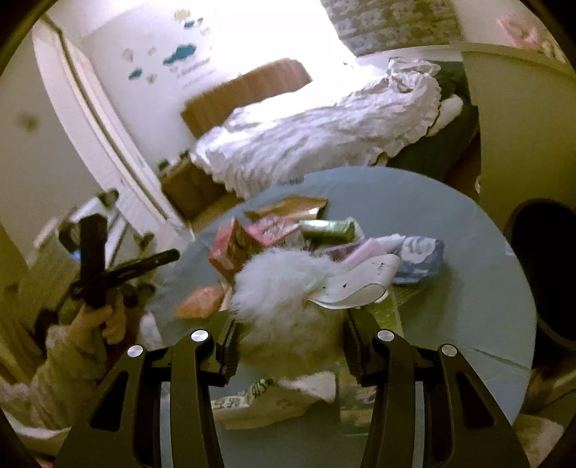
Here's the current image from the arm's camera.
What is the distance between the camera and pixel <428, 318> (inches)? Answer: Somewhere near 6.6 inches.
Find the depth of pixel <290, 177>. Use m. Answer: 0.635 metres.
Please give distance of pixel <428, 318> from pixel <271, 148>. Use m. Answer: About 1.025 metres.
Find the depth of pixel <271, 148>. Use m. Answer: Roughly 1.025 metres from the viewpoint.
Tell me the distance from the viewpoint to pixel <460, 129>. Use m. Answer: That's 0.771 metres.
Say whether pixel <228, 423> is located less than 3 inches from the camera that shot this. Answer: no
